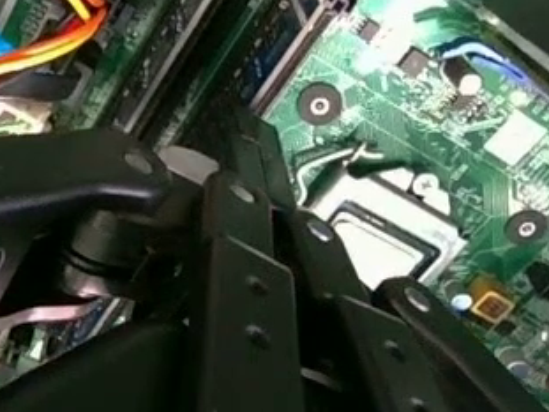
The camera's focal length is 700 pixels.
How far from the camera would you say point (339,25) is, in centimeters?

17.6

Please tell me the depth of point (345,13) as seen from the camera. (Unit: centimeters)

16.7

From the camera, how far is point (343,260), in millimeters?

128

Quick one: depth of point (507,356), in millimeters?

240

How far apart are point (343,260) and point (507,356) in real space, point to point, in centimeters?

13.5

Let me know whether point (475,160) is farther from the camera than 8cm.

Yes.

